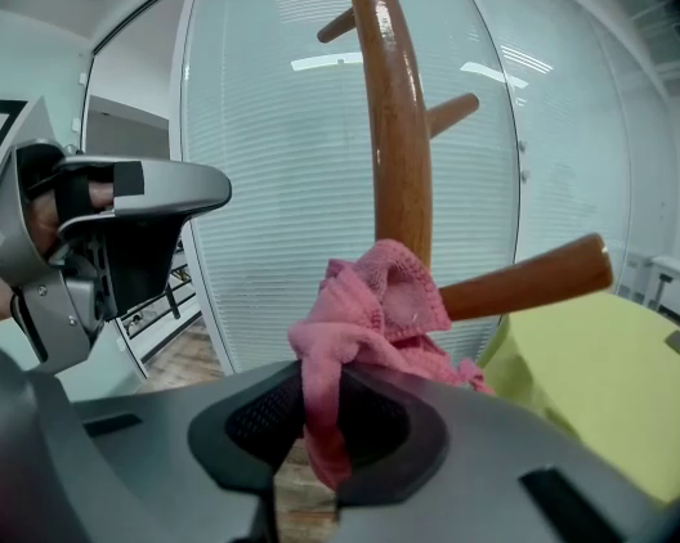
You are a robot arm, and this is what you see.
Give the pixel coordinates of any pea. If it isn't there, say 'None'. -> None
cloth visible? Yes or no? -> yes
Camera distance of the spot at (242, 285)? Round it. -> 60cm
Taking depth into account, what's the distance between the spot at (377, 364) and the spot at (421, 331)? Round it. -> 3cm
